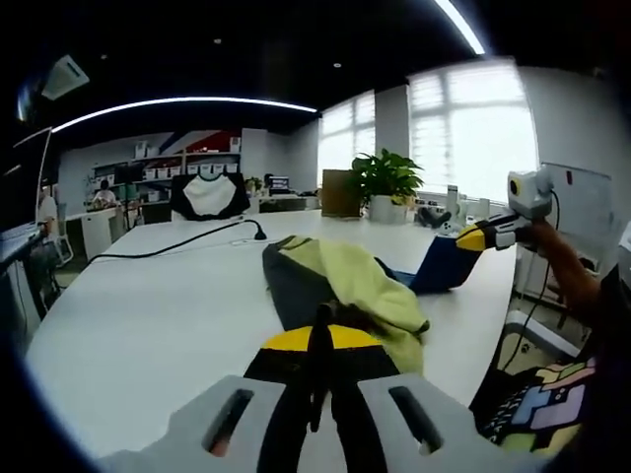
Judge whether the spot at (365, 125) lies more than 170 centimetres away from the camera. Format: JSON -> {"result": true}
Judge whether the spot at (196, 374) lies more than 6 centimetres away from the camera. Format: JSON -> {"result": true}
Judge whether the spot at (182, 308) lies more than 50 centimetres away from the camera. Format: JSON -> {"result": false}
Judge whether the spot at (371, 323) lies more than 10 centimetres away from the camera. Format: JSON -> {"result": true}
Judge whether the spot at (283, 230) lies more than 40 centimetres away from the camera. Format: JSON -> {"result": true}
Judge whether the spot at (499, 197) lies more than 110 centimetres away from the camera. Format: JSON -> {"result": true}
